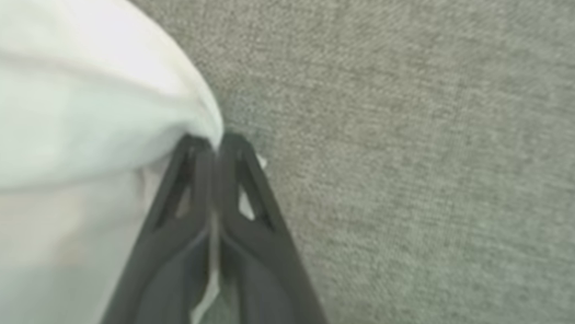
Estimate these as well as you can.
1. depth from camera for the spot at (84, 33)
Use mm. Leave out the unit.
90
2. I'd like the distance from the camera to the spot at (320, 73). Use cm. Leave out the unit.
9.9
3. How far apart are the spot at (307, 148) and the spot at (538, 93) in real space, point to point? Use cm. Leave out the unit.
4.4
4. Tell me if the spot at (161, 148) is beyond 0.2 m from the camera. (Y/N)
N
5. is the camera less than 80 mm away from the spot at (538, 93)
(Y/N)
N
